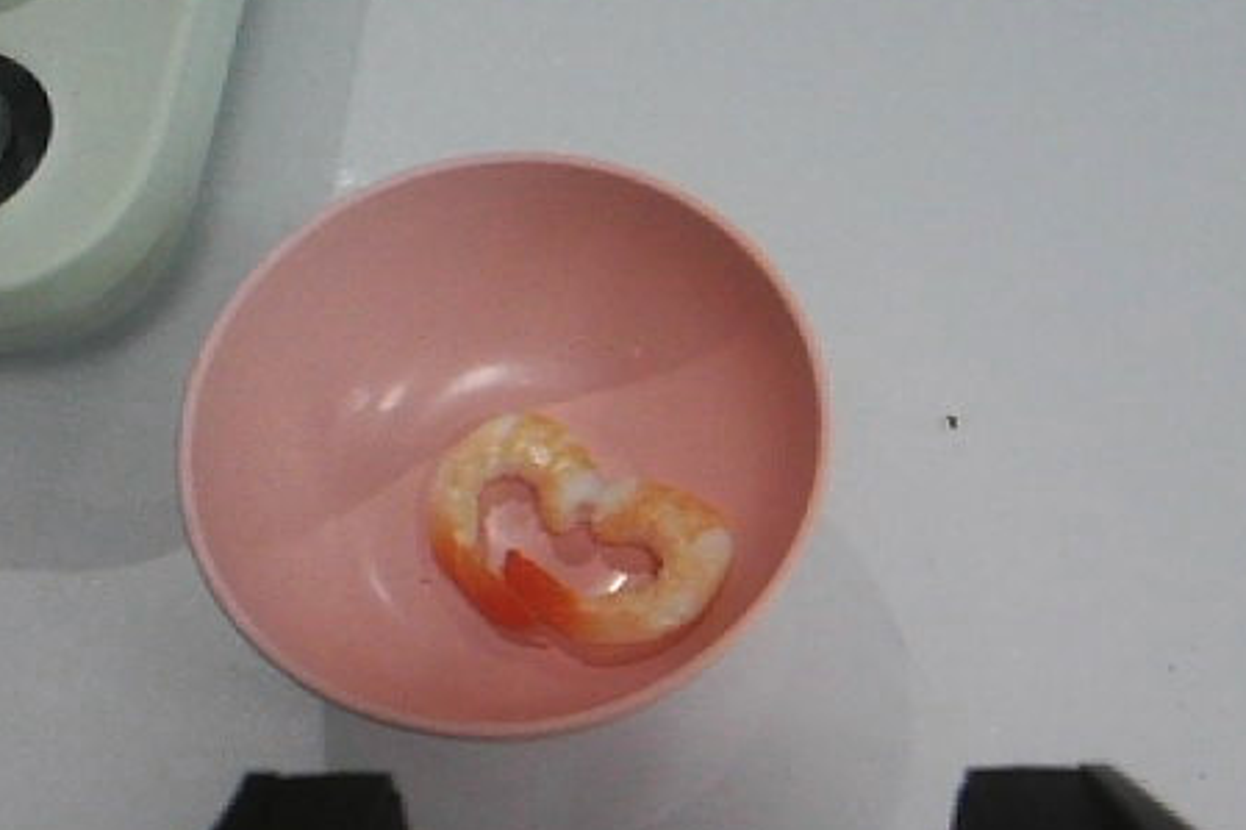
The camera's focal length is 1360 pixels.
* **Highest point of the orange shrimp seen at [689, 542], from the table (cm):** 2.1
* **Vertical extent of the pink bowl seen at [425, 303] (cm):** 5.8
